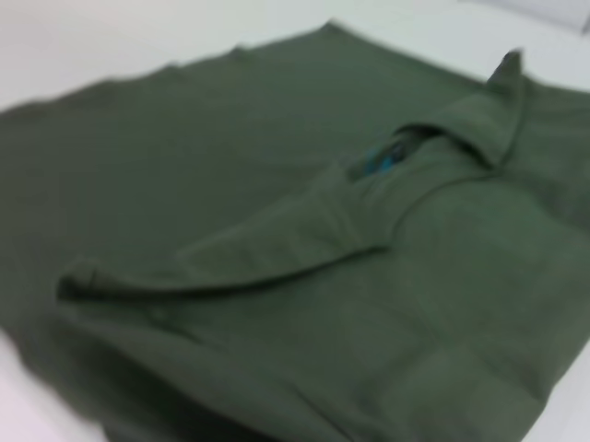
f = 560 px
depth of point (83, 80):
18.9 inches
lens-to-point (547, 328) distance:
12.0 inches
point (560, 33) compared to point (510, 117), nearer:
point (510, 117)
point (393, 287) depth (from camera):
12.6 inches
